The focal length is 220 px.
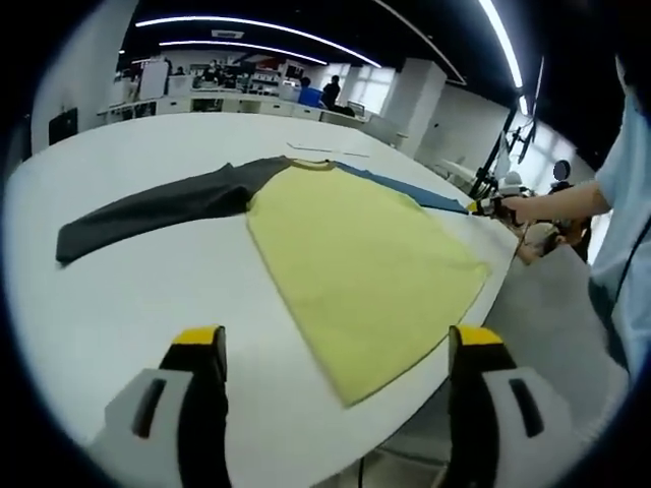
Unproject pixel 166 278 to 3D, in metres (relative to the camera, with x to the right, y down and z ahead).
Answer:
(-0.155, 0.035, 0.150)

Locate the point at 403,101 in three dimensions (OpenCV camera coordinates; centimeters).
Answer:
(142.0, -287.0, 361.4)

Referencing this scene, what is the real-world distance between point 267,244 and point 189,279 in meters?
0.093

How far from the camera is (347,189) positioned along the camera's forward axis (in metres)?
0.400

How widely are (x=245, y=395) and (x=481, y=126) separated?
5.327 m

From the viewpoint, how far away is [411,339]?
0.586 feet

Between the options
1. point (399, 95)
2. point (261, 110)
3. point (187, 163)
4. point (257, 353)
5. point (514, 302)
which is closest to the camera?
point (257, 353)

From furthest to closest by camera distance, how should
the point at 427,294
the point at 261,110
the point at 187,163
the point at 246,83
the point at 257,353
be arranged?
the point at 246,83
the point at 261,110
the point at 187,163
the point at 427,294
the point at 257,353

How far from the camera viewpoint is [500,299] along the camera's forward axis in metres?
0.273

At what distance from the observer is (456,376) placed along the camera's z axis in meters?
0.070

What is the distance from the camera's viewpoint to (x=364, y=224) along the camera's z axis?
31.9 centimetres

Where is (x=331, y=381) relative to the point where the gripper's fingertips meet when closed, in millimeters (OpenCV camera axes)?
(0, 53, 6)

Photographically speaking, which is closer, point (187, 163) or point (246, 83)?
point (187, 163)

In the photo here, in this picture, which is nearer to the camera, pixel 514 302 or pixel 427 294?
pixel 427 294

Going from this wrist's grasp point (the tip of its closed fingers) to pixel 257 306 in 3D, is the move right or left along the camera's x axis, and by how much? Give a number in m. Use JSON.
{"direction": "left", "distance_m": 0.062}

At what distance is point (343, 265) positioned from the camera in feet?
0.772

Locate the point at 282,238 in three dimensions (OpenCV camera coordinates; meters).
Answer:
(-0.060, -0.001, 0.241)

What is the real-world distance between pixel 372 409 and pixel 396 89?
5032mm

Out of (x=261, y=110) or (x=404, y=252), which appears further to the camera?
(x=261, y=110)

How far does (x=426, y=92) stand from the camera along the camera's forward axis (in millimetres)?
3276

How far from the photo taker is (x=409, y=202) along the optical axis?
0.434 metres

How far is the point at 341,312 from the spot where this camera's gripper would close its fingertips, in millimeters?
63

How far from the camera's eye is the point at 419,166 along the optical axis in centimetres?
89.6

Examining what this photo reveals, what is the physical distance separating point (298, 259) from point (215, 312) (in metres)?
0.103

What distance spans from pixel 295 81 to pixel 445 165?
4.069m

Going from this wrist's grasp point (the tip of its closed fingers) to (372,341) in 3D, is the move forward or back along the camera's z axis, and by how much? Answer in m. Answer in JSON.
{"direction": "forward", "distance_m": 0.044}

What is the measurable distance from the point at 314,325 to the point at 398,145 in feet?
14.516
